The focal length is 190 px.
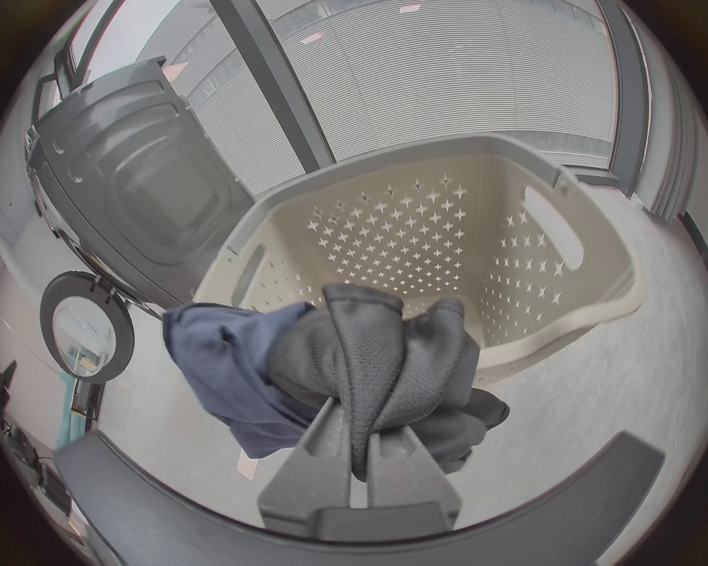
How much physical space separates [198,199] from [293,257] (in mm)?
300

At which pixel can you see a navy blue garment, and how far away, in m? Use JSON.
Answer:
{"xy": [222, 362], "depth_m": 0.103}

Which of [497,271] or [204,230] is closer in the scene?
[497,271]

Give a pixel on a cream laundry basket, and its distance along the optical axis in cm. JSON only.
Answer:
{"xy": [443, 222], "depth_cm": 28.5}

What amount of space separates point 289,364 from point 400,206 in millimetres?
263

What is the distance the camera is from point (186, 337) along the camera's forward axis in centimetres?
11.4

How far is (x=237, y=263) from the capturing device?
0.768ft

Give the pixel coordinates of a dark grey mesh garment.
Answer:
[369, 347]

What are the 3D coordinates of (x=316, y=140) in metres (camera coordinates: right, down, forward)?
(-0.147, -0.543, 0.623)

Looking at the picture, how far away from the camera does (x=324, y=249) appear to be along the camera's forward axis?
358mm

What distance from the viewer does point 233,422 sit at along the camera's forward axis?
134mm

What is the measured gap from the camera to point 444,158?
0.21 metres

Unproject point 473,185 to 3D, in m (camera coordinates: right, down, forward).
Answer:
(0.165, -0.135, 0.223)

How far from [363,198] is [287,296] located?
0.20 metres

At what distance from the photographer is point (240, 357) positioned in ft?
0.34

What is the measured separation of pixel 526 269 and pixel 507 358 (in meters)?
0.17

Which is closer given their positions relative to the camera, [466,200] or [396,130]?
[466,200]

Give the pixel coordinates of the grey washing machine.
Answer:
(148, 184)

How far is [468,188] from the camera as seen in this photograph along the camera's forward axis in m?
0.23

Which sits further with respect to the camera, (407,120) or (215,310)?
(407,120)

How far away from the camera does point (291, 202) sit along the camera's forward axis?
11.06 inches
